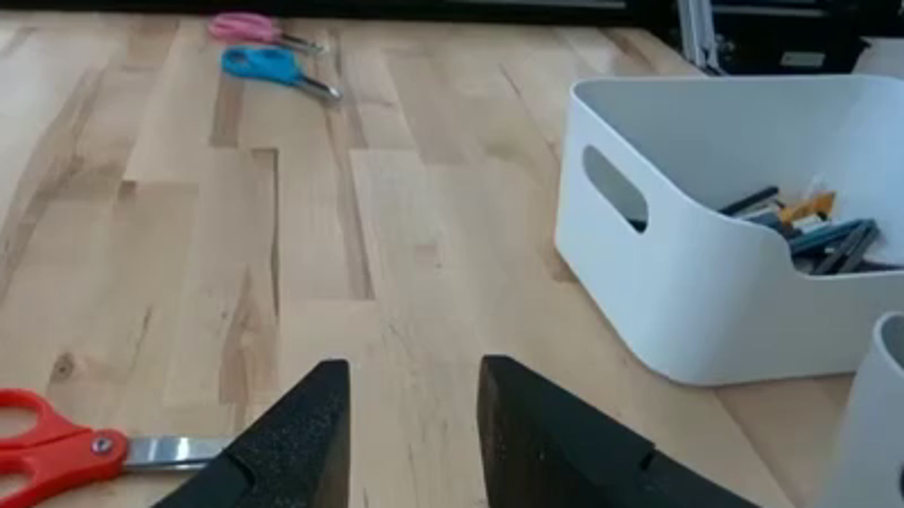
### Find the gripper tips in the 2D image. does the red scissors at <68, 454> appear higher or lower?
lower

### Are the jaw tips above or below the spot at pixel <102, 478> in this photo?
above

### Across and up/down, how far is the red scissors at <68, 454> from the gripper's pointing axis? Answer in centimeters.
left by 10.3 centimeters; down by 8.6 centimeters

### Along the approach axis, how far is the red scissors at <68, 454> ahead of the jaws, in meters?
approximately 0.106 meters

